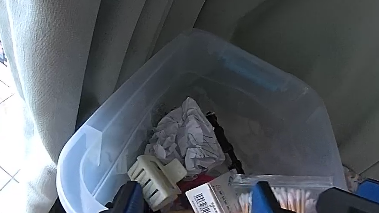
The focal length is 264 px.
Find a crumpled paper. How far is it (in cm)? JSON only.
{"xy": [183, 134], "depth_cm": 27.0}
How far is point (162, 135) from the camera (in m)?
0.27
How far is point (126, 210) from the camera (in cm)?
9.4
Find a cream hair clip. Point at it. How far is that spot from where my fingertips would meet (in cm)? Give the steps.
Where the fingertips would meet: pixel (194, 185), depth ≈ 13.1 cm
Cream hair clip: pixel (153, 176), depth ≈ 23.6 cm
Forward = object depth - fingertip depth = 23.6 - 13.1 = 10.5 cm
Right of the fingertips ≈ -3.8 cm
Down from the fingertips ≈ 2.0 cm
Total distance = sqrt(forward^2 + right^2 + down^2) = sqrt(10.5^2 + (-3.8)^2 + 2.0^2) = 11.3 cm
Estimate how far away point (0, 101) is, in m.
0.83
